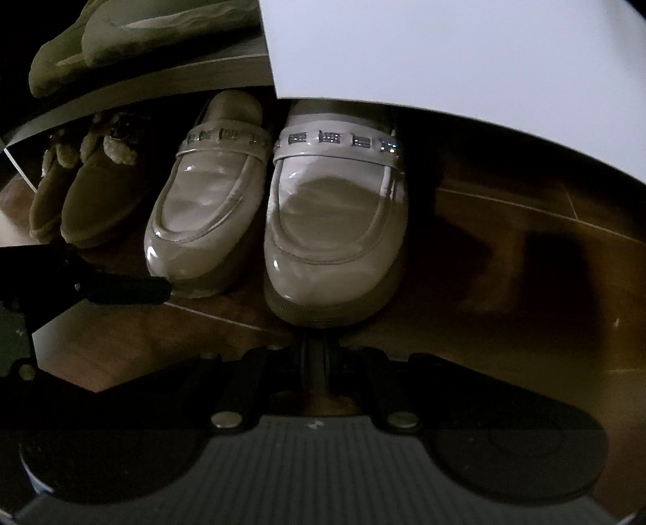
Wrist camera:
The distance from the camera to the surface at [324, 58] is 3.6 inches.
The surface at [321, 53] is at a depth of 3.6 inches.
Of the surface at [160, 210] and the surface at [326, 298], the more distant from the viewpoint is the surface at [160, 210].
In this image, the depth of the surface at [443, 195] is roughly 10.4 inches.
The surface at [299, 67] sits 3.8 inches from the camera.
Straight-line distance, the surface at [160, 210] to the surface at [443, 195]: 9.5 inches.
